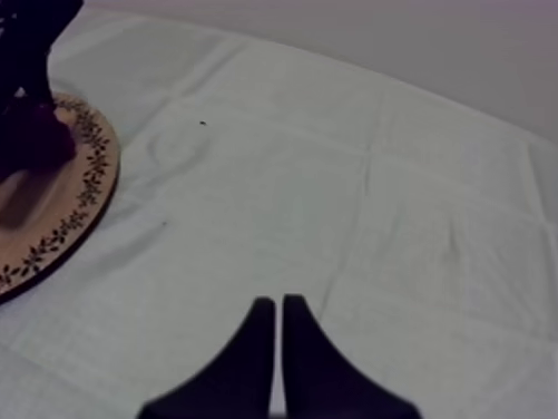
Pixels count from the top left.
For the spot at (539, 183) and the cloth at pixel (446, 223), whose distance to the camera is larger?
the spot at (539, 183)

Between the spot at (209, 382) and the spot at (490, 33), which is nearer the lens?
the spot at (209, 382)

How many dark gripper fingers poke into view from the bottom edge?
There are two dark gripper fingers at the bottom edge.

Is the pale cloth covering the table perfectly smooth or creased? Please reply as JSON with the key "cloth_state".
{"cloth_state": "creased"}

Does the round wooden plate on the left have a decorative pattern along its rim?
Yes, a dark leafy pattern.

